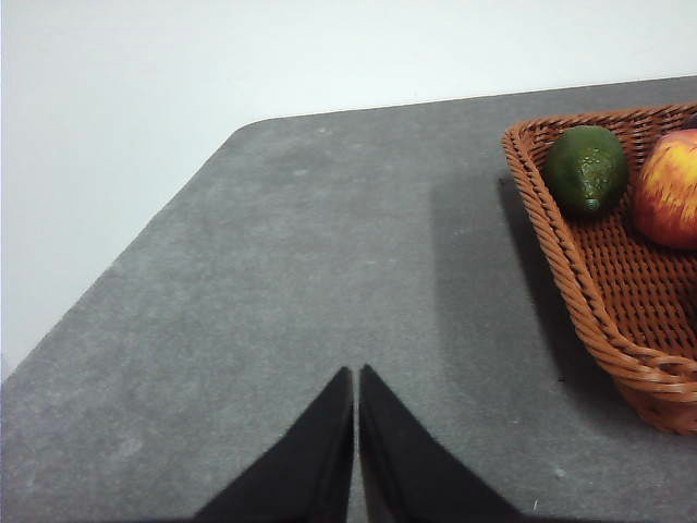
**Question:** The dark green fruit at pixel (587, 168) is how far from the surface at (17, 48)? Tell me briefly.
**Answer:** They're about 30.6 inches apart.

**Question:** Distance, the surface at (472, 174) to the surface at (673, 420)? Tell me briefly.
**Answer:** I'd say 12.1 inches.

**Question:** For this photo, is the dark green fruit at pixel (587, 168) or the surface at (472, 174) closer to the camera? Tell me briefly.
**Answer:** The dark green fruit at pixel (587, 168) is in front.

